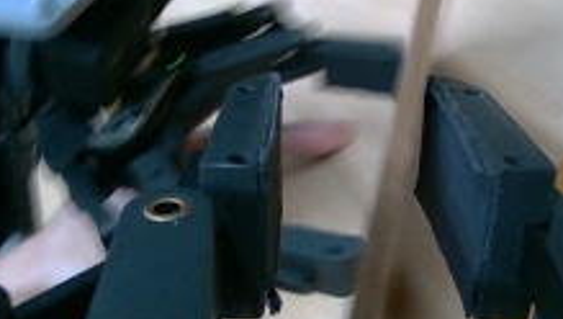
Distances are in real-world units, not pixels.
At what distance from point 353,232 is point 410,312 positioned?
4.4 cm

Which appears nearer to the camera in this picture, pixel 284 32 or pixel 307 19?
pixel 284 32

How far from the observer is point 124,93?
0.646 feet

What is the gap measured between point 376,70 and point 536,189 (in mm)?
143

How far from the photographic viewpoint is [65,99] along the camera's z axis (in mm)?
184

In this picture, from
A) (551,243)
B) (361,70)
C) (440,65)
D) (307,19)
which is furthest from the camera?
(307,19)

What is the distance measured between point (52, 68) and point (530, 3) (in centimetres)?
18.9

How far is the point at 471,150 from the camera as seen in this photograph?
0.259 ft

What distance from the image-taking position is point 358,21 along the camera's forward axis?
0.975 ft

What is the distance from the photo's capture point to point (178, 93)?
0.208m

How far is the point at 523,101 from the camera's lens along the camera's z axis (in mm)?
211

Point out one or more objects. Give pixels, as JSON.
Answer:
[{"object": "upright slotted wooden panel", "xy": [420, 75]}]

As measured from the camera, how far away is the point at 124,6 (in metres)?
0.176

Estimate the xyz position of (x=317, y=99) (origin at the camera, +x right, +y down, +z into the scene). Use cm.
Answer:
(1.9, -3.2, 29.1)

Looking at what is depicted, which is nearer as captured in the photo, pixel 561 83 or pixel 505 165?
pixel 505 165

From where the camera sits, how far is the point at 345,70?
0.705ft

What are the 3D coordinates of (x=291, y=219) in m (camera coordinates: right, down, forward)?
(0.005, 0.027, 0.264)

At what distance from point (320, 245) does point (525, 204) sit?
9.0cm
